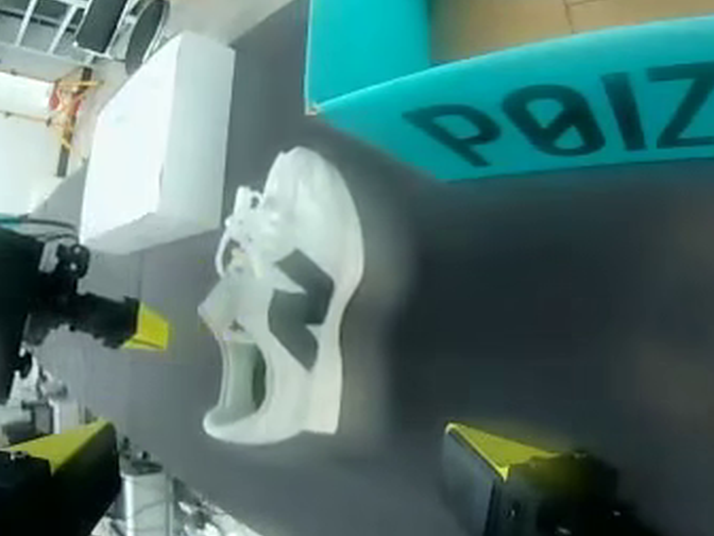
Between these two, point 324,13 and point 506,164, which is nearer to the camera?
point 324,13

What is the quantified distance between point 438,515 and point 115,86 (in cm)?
418.8

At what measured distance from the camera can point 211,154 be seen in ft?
1.924

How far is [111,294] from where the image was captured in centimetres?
85.0

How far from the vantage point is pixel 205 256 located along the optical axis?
61.0 cm

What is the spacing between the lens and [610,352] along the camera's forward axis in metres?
0.272

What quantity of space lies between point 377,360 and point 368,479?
115mm

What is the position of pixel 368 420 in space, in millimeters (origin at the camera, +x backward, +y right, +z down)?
(-399, 13, 140)

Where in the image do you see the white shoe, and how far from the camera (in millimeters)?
[287, 286], 387 millimeters

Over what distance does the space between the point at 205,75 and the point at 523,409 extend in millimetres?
580

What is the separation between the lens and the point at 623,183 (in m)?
0.275

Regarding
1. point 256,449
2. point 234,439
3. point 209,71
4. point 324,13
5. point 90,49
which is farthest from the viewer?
point 90,49

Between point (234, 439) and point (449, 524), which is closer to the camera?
point (449, 524)

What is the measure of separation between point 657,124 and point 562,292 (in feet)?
0.453

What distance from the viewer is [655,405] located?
24.5 centimetres

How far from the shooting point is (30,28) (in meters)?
3.474

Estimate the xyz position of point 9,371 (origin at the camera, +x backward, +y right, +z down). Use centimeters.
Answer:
(-20.6, -20.6, 6.4)

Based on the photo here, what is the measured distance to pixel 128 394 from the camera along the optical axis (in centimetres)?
75.8
